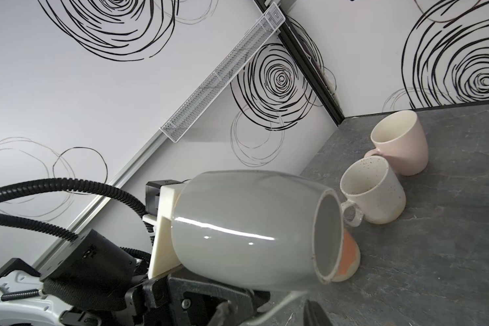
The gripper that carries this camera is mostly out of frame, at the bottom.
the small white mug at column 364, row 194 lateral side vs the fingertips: right
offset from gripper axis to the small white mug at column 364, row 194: 16.5 centimeters to the right, 8.9 centimeters down
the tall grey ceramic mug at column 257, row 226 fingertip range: 4.0 centimeters
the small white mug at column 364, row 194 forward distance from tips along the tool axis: 26.1 centimeters
